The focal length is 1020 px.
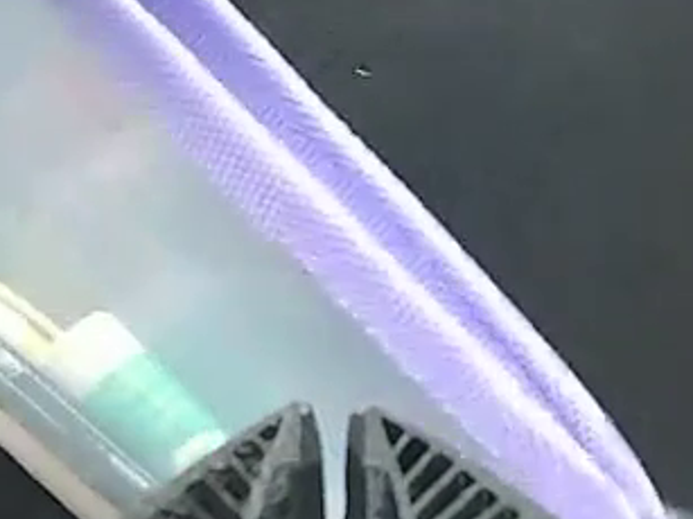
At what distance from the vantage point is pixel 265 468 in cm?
12.2

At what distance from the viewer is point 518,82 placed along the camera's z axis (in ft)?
1.02

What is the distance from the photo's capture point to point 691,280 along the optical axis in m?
0.29

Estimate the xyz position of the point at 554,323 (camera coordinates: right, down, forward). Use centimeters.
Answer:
(5.7, 1.8, 28.0)

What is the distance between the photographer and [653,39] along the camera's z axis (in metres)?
0.33

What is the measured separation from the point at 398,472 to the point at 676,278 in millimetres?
194

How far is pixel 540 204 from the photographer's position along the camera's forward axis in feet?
0.96

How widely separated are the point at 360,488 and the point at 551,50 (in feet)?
0.72

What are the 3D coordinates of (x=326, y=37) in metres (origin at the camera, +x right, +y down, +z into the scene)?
(-0.006, -0.065, 0.301)

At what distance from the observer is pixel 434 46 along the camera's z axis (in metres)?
0.31

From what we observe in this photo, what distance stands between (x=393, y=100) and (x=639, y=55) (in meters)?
0.09

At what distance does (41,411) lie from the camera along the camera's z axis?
0.665 feet

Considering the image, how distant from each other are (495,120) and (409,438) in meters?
0.19

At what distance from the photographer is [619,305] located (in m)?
0.29

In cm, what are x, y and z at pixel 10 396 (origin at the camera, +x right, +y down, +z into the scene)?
(-6.5, 2.6, 20.3)

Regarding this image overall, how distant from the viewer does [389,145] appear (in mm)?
291
